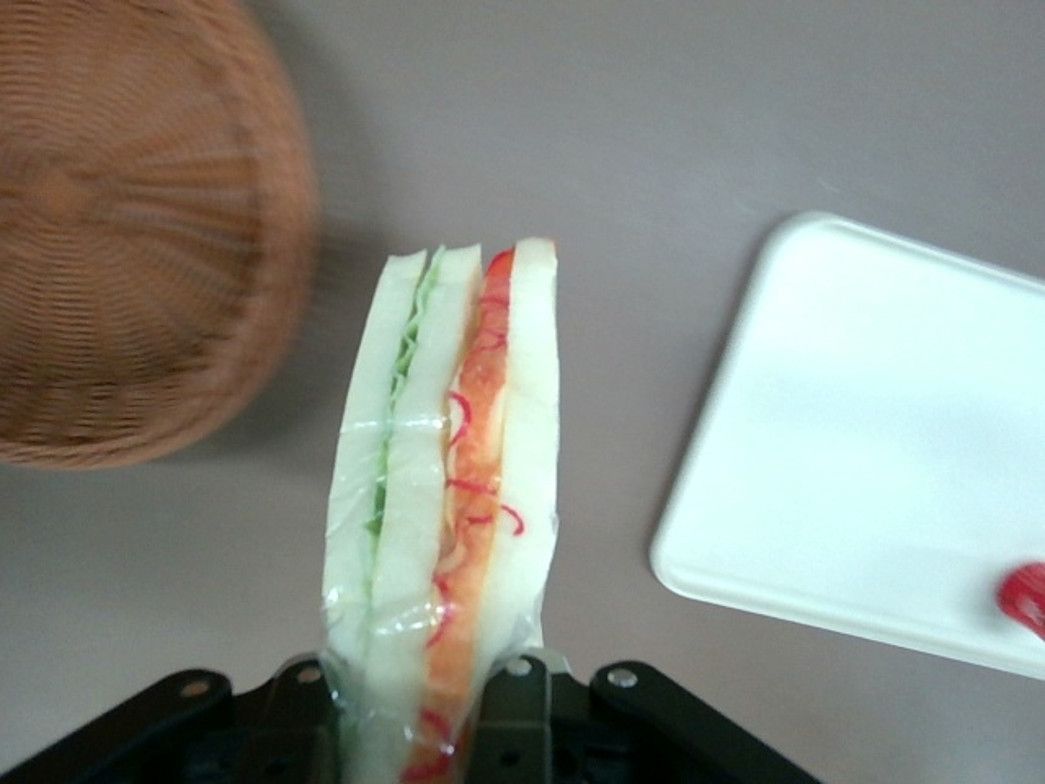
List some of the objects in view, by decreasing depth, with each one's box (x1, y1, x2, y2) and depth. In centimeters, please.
white tray: [651, 214, 1045, 678], 42.3 cm
brown wicker basket: [0, 0, 315, 469], 34.8 cm
red object: [444, 477, 498, 497], 12.9 cm

